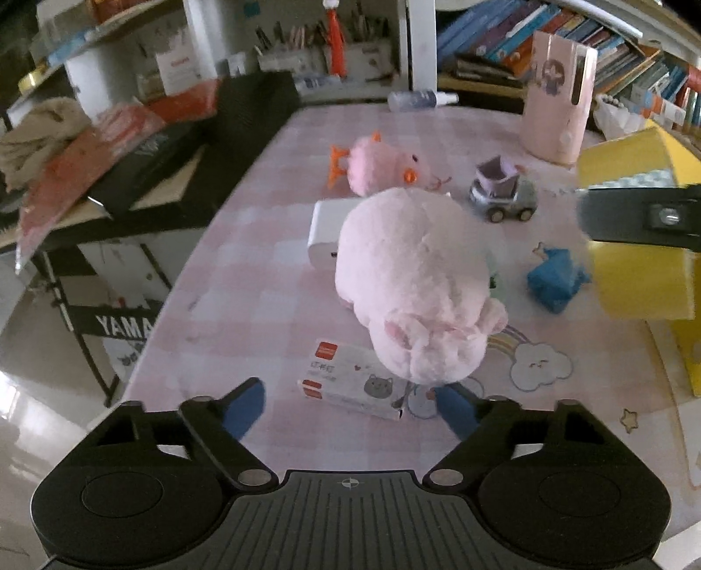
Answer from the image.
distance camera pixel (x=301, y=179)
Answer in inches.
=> 12.2in
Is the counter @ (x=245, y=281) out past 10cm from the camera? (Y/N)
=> Y
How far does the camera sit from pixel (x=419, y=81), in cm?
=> 42.5cm
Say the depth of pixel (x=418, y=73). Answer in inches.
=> 16.3in
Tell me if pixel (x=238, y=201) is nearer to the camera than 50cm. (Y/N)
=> Y
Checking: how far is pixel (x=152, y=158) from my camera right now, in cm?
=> 30.0cm
